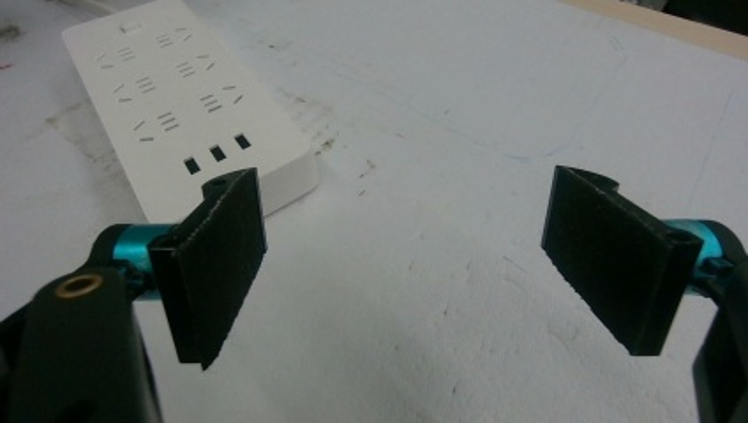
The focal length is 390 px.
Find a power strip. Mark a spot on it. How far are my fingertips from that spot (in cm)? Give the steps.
Where the fingertips would meet: pixel (403, 233), depth: about 11.2 cm
Power strip: pixel (196, 124), depth: about 21.1 cm
Forward = object depth - fingertip depth = 21.1 - 11.2 = 9.9 cm
Right of the fingertips: about -10.6 cm
Down from the fingertips: about -5.4 cm
Straight-line distance = sqrt(forward^2 + right^2 + down^2) = sqrt(9.9^2 + (-10.6)^2 + (-5.4)^2) = 15.5 cm
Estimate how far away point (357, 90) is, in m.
0.272
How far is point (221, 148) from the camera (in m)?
0.199
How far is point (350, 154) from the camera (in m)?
0.236
